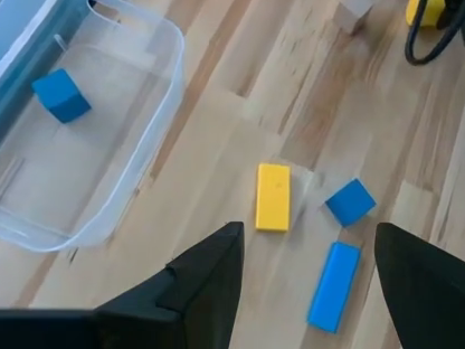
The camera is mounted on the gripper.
From which side should air be blown at the blue bar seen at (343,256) to move it toward the photo's middle, left or right?

right

If a box is put right beside the blue cube seen at (63,101) on its left-hand side in the picture, is it horizontally closer to the blue bar than the blue cube seen at (63,101) is?

no

Camera's view: is leftward or rightward the way to push the yellow block seen at (274,173) so it ends up touching the blue cube seen at (63,101)?

leftward

